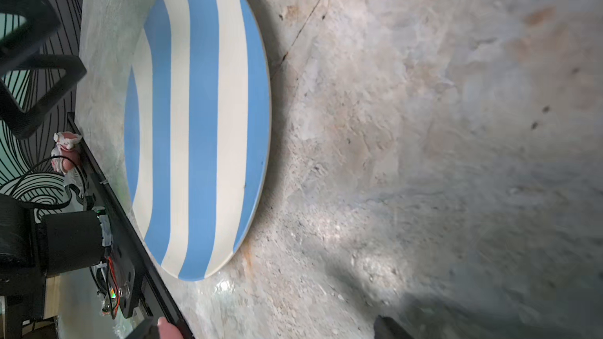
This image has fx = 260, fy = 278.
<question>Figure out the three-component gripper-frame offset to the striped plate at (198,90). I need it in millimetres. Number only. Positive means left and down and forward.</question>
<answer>(+43, -58, +127)</answer>
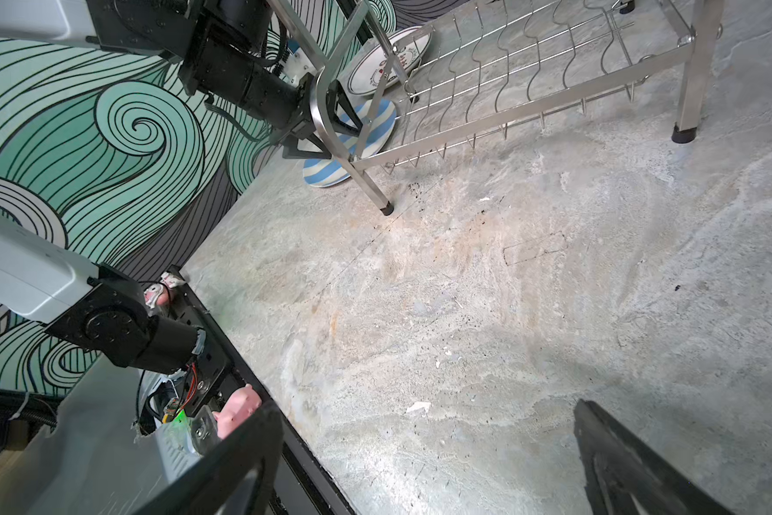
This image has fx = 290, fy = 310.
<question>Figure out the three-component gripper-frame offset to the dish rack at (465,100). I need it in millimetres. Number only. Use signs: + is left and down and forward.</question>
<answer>(-63, -77, +424)</answer>
